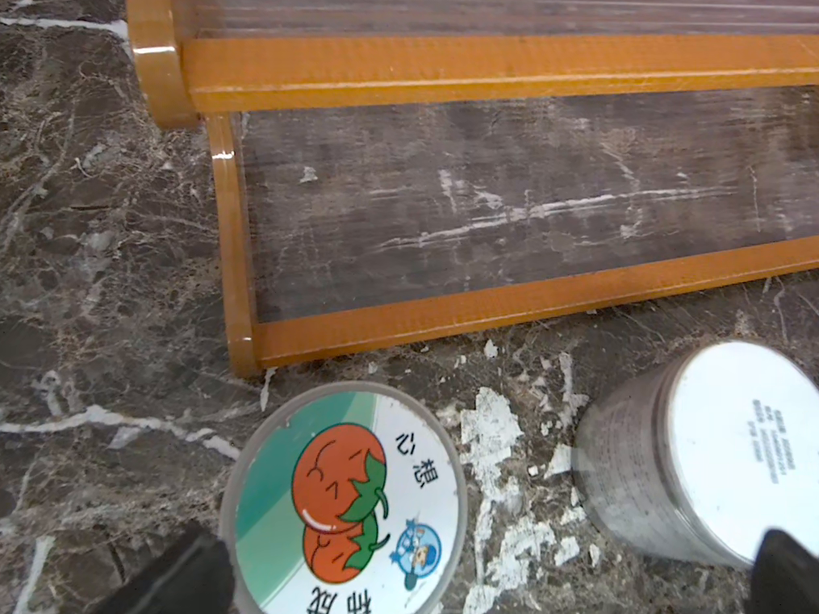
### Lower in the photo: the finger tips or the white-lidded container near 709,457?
the finger tips

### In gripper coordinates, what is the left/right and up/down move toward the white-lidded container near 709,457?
right by 9 centimetres, down by 8 centimetres

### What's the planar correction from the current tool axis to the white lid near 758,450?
right by 11 centimetres, down by 8 centimetres

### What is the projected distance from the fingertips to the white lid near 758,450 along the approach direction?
around 10 centimetres

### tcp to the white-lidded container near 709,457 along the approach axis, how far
around 9 centimetres

